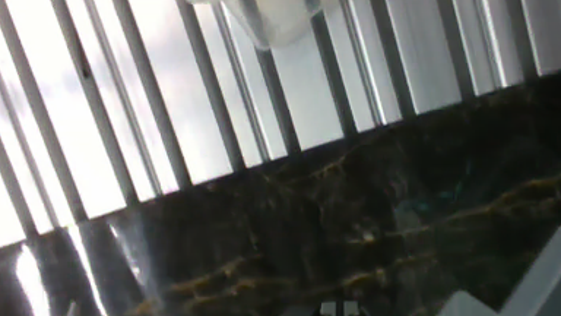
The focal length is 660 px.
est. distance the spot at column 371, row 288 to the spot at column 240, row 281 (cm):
9.1
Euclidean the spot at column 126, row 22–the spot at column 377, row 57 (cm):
16.2
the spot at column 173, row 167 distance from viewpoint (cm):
45.1
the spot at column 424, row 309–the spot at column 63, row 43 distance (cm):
29.5
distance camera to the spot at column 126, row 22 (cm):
43.1
